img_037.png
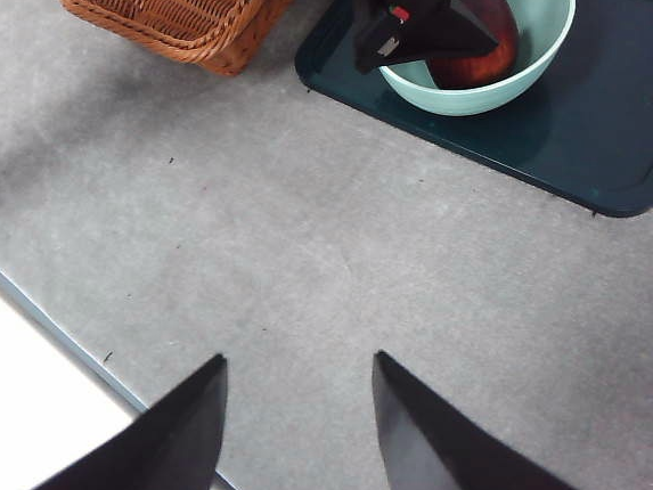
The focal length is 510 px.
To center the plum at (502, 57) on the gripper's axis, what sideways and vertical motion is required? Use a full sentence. To aim the arm at the plum at (502, 57), jog it 4.8 in to the right and 2.6 in up.
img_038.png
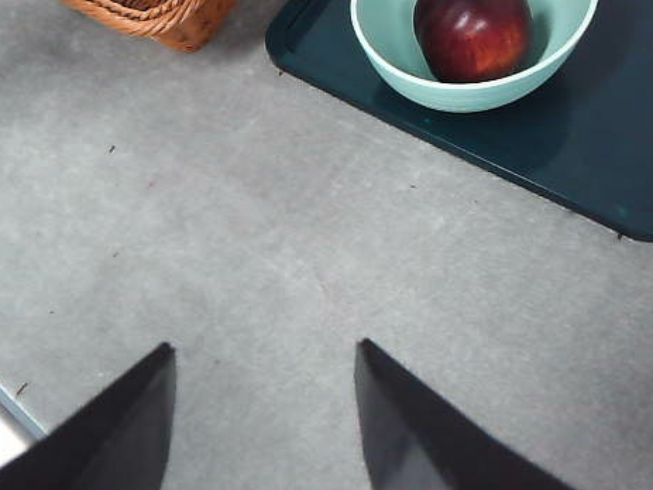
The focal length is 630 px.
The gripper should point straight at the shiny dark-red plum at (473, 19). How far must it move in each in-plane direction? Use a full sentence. The planar move that aligns the end effector with the shiny dark-red plum at (473, 19) is 4.1 in to the right and 1.8 in up.
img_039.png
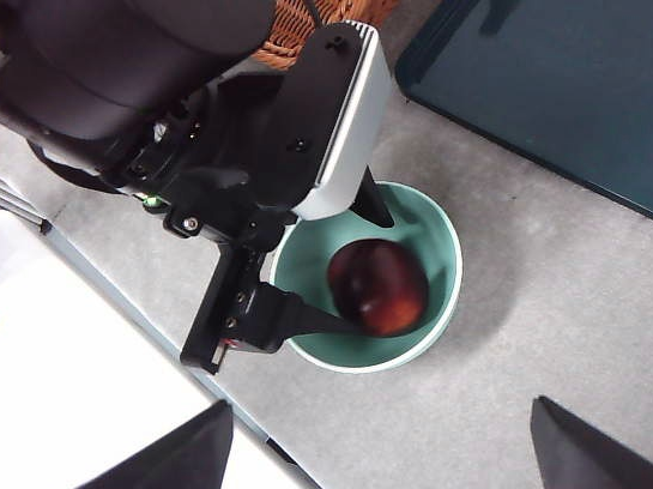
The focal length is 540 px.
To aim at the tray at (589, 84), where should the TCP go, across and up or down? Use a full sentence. For a straight-on approach to the tray at (589, 84), shift the end effector 5.5 in to the right and 2.6 in up.
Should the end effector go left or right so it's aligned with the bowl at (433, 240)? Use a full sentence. To reach the bowl at (433, 240), the hand has to go right.
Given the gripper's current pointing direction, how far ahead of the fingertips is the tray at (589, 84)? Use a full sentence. Projected onto the approach axis, the distance from the fingertips to the tray at (589, 84) comes to 11.4 in.
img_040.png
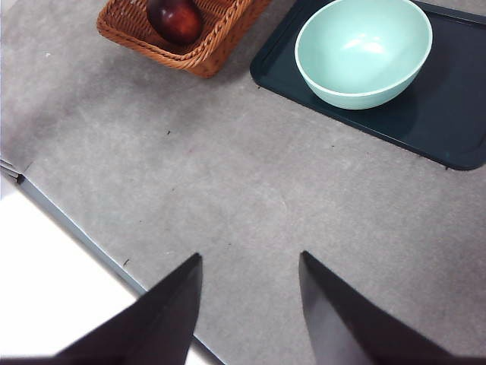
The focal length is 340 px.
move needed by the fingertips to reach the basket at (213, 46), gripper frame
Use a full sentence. The three-part move needed to put the fingertips on the basket at (213, 46) is 1.5 in to the left, 2.9 in up and 11.5 in forward.
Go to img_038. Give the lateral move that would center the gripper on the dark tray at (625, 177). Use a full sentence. With respect to the gripper tips, the lateral displacement of the dark tray at (625, 177) is 7.2 in to the right.
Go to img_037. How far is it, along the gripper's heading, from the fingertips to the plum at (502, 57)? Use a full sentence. Projected onto the approach axis, the distance from the fingertips to the plum at (502, 57) comes to 8.8 in.
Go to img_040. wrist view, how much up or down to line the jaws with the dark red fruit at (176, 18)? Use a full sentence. Seen from the wrist camera, the dark red fruit at (176, 18) sits off the gripper axis vertically, at 4.1 in up.
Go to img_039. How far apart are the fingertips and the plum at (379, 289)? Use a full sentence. The plum at (379, 289) lies roughly 7.1 in from the fingertips.
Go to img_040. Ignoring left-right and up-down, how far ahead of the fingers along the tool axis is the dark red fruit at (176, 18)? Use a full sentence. Only counting the approach direction, the dark red fruit at (176, 18) is forward of the fingertip plane by 13.9 in.
